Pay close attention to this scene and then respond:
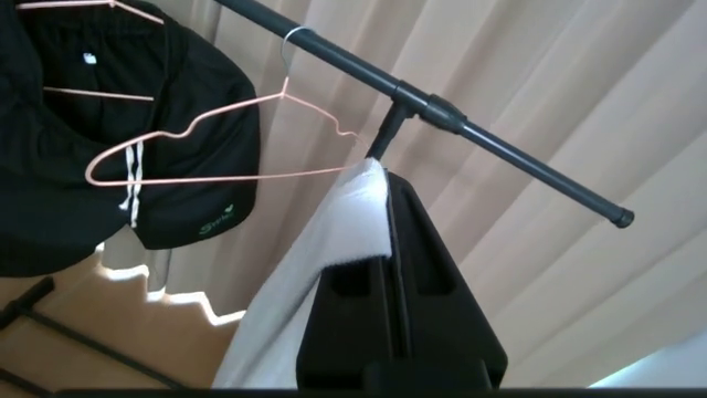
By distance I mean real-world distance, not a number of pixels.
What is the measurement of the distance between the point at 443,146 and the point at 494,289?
1.502ft

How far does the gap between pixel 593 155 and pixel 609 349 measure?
0.66 meters

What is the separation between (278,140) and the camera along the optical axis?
0.94 m

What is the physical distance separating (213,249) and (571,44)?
115.6cm

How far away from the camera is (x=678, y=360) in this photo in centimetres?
96.2

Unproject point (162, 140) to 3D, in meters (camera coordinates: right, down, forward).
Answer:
(-0.317, -0.096, 0.603)

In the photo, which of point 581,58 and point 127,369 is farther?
point 127,369

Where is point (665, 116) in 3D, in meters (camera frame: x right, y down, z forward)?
(0.602, -0.155, 0.682)

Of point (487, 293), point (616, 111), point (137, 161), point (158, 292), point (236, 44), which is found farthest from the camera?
point (158, 292)

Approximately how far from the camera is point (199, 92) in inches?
23.31

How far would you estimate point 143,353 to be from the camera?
120.4 cm

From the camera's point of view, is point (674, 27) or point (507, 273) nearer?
point (674, 27)

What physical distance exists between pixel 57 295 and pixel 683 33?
1.80 meters

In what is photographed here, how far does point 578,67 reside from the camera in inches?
26.90

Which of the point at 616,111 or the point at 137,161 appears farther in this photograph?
the point at 616,111

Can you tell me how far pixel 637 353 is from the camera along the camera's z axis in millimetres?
1019

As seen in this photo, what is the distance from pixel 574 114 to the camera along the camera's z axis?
72.3 centimetres

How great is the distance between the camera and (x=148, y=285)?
1.35 meters

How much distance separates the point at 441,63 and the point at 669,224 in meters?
0.62

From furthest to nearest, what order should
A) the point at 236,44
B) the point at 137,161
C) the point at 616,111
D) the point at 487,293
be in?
the point at 487,293
the point at 236,44
the point at 616,111
the point at 137,161

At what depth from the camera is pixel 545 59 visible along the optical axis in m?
0.69

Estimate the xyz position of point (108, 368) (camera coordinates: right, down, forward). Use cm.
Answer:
(-77.2, 54.5, 113.1)

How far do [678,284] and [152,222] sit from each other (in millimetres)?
1213
